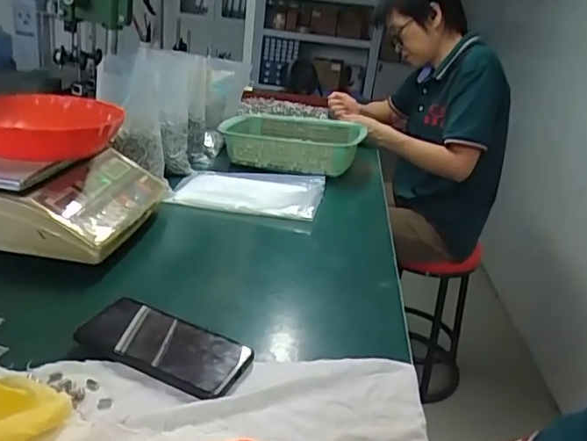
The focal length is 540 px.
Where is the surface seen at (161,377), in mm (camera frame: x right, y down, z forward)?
(-119, 140, 483)

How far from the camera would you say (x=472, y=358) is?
5.724 ft

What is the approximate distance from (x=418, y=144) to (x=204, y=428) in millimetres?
1004

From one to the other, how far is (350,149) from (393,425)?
66.3 cm

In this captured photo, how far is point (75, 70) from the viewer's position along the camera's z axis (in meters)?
1.476

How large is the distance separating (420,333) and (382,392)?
1.450 metres

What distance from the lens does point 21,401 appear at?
408 mm

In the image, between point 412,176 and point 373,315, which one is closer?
point 373,315

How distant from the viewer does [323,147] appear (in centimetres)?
104.4

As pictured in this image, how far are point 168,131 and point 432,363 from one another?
1092 mm

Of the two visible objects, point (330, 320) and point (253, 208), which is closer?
point (330, 320)

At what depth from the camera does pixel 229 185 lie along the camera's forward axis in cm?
95.7

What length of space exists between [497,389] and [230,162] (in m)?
1.199

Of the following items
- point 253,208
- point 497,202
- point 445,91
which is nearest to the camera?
point 253,208

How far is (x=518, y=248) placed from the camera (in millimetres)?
1577

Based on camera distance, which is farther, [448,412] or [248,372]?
[448,412]

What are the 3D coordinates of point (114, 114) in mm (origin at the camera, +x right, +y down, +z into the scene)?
(-251, -148, 755)

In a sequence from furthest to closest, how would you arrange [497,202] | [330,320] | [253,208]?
[497,202]
[253,208]
[330,320]

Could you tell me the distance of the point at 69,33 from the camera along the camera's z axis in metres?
1.511

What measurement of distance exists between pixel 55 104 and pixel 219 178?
0.304 metres

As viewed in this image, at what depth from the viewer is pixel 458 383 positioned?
1.719m

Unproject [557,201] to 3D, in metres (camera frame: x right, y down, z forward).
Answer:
(0.749, -0.054, 1.568)

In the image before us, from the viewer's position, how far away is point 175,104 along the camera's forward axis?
1017 mm
